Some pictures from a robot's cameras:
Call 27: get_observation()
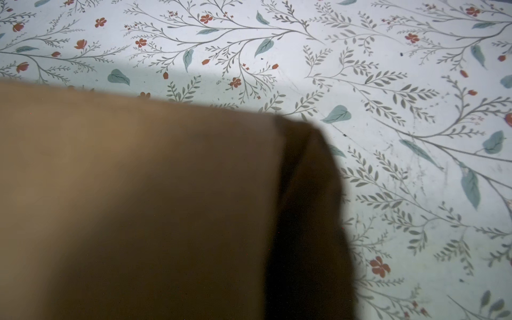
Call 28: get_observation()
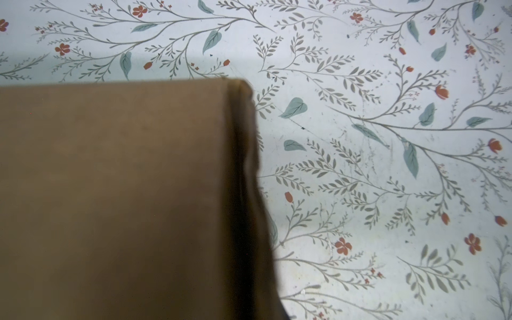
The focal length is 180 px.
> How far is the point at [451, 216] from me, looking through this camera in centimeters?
approx. 17.5 cm
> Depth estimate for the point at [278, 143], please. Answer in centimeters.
approx. 18.3 cm
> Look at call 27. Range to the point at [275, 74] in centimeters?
approx. 20.9 cm
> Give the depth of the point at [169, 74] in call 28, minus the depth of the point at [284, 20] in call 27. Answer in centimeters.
-4.1 cm
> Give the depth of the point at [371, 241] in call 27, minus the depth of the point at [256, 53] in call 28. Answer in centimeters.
-5.0 cm
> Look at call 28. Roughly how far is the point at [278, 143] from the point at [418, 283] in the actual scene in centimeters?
approx. 17.2 cm
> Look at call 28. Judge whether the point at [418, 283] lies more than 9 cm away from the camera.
yes
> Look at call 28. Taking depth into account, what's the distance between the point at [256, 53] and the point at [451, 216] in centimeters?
approx. 25.3 cm
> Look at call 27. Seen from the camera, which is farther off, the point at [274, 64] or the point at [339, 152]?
the point at [274, 64]
